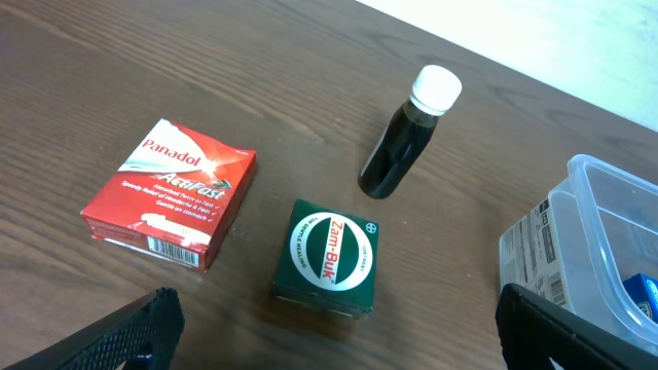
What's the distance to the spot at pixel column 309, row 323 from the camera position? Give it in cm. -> The depth is 20.9 centimeters.
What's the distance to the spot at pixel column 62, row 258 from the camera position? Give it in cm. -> The depth is 19.1 centimeters.
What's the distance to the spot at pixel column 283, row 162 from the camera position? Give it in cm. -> The depth is 28.3 centimeters.
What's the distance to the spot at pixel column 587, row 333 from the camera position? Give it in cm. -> The depth is 6.5 centimeters.
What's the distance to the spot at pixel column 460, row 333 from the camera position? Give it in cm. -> The depth is 23.4 centimeters.
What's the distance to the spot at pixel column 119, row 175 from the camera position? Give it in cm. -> The depth is 20.0 centimeters.
